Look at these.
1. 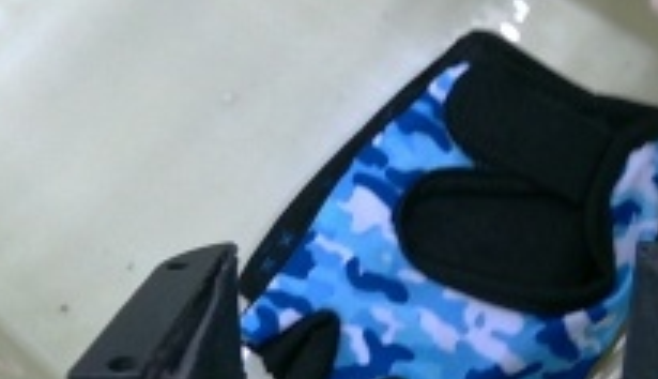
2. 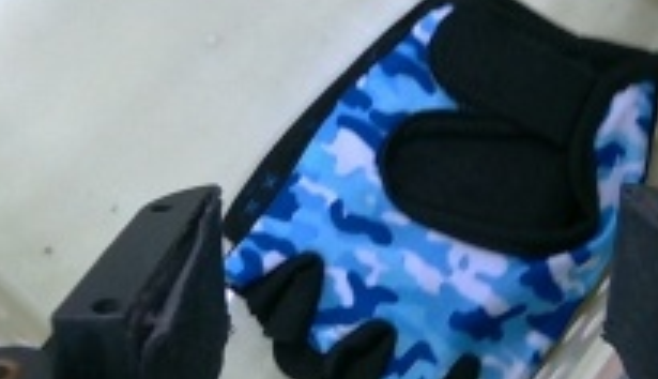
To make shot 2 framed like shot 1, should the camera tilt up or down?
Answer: Up
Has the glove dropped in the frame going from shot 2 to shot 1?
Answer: Yes
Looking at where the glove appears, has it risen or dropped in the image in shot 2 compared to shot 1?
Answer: Risen
